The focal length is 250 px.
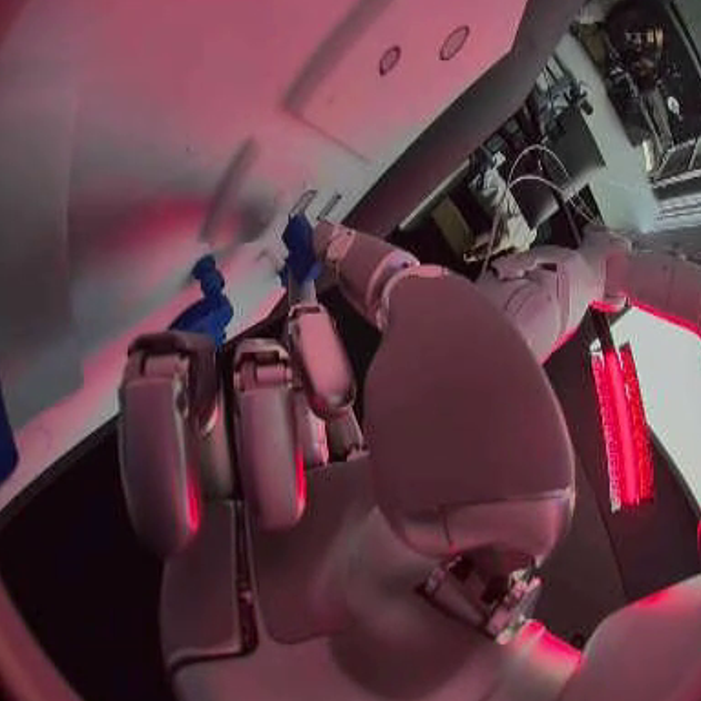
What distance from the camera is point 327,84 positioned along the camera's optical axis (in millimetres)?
71

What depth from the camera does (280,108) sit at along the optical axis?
0.246 ft

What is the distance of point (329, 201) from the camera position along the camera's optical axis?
0.556 ft

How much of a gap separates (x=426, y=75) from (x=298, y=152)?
0.08 metres

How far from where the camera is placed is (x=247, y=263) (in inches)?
6.66

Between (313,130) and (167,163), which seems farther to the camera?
(313,130)

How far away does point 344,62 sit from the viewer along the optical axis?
0.07 meters

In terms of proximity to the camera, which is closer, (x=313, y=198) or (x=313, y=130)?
(x=313, y=130)

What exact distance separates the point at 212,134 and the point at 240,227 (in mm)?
51

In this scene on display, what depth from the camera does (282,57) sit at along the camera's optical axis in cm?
5.7

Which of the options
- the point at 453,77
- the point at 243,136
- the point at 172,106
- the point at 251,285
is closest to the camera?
the point at 172,106

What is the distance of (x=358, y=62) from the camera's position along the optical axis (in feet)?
0.23

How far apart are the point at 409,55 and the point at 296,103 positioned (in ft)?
0.19

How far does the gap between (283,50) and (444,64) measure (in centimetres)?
10.3

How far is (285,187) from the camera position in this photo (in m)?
0.12

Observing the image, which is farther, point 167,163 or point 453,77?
point 453,77

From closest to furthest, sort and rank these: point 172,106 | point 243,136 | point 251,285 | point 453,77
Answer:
point 172,106, point 243,136, point 453,77, point 251,285

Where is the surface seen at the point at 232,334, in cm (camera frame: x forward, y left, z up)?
(28.1, 14.2, 1.3)

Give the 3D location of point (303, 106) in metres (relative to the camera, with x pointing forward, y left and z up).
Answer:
(0.075, 0.019, 0.074)

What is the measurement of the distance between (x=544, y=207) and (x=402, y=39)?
1.43 meters

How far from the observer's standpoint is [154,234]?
78mm

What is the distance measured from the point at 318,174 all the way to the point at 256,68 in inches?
2.97

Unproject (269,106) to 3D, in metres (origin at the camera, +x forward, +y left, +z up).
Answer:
(0.071, 0.032, 0.071)
